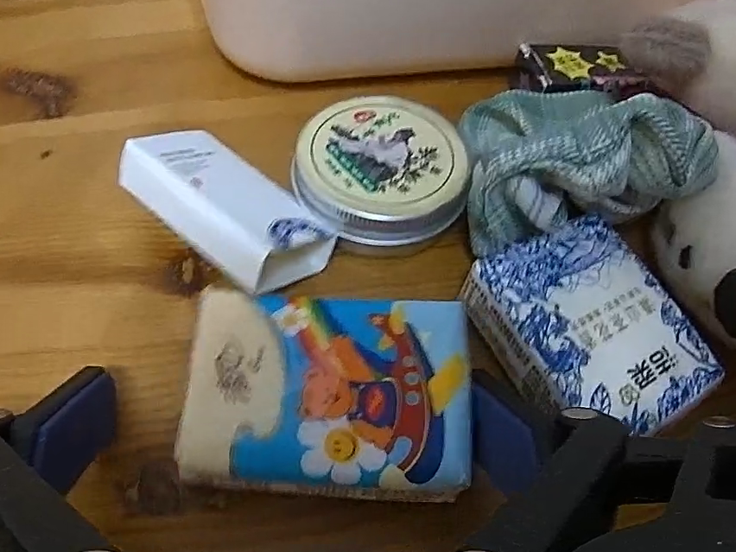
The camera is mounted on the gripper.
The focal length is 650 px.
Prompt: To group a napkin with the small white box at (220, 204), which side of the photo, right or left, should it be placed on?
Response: left

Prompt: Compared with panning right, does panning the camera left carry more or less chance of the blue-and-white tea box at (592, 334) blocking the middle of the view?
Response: less

